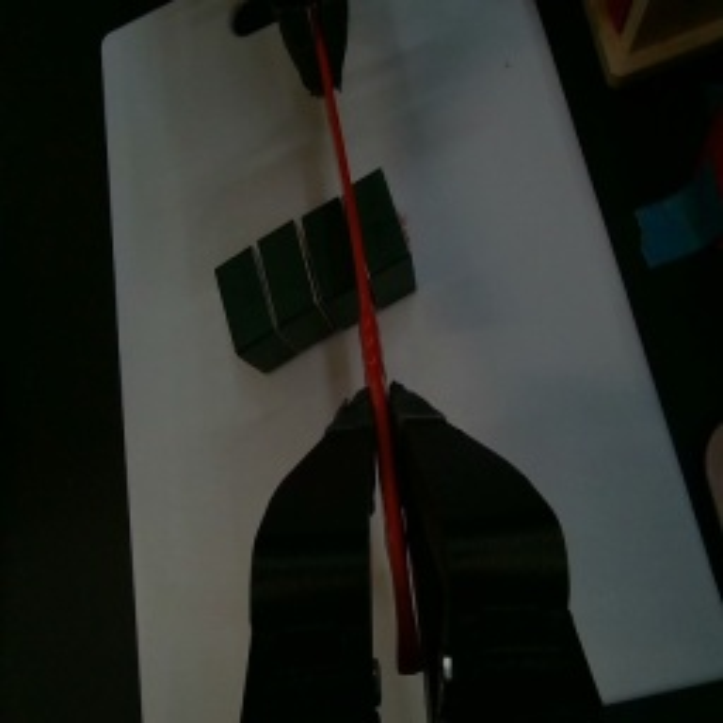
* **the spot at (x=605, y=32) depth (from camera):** 10.0 inches.
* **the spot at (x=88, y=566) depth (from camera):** 10.0 inches.
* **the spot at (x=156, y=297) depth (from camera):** 10.9 inches.
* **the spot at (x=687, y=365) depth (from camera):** 8.5 inches.
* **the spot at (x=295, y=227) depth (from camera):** 8.9 inches.
